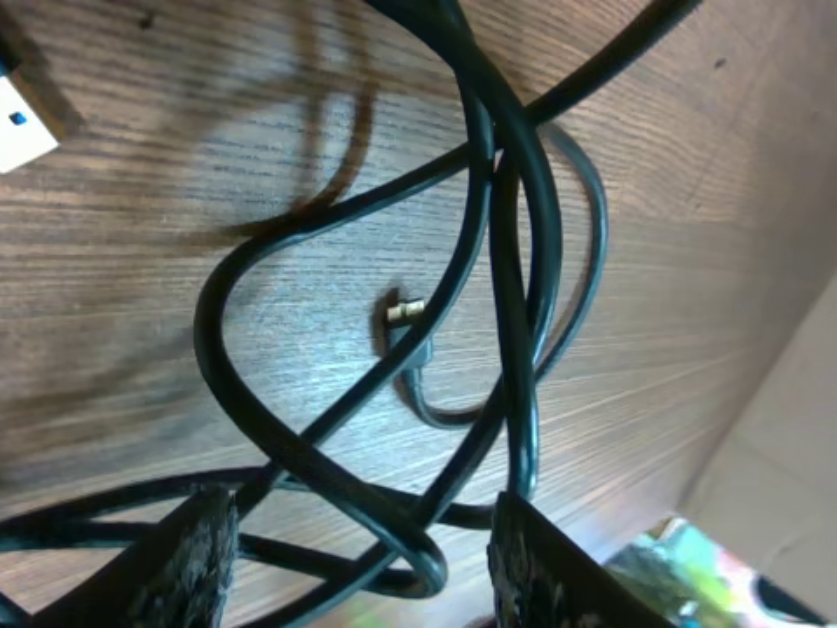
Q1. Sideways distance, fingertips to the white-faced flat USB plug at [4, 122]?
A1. Left: 6.0 centimetres.

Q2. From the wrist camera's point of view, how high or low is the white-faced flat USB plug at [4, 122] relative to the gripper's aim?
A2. Up: 6.0 centimetres.

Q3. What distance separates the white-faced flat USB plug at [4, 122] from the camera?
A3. 9.3 centimetres.

